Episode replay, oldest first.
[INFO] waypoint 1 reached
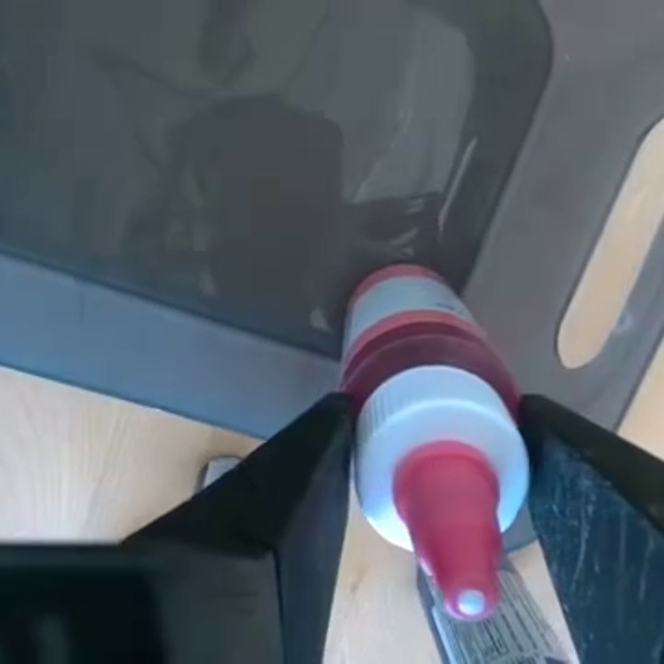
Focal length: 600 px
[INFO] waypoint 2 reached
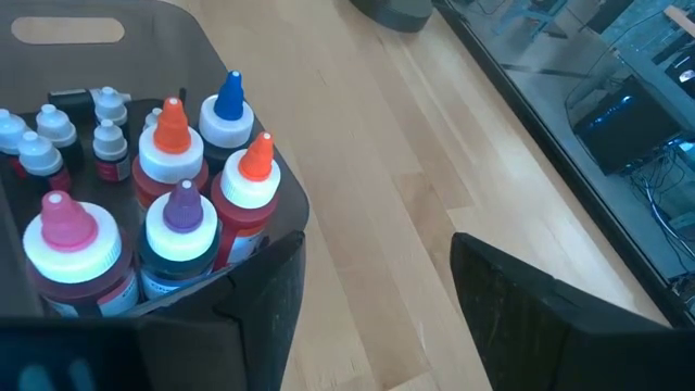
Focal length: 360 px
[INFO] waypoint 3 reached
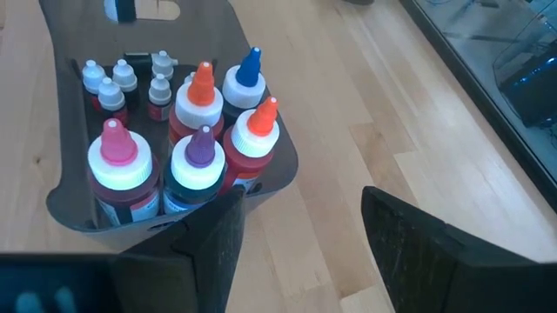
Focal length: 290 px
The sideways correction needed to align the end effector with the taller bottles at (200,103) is 0.052 m to the left.
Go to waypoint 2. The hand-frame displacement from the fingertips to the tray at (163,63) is 0.149 m to the left, 0.056 m up and 0.188 m forward.
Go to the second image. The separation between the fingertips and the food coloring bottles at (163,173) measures 0.102 m.
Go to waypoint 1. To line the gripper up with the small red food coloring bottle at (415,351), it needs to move 0.002 m to the left.
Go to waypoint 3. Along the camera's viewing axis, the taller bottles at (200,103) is 0.154 m out.
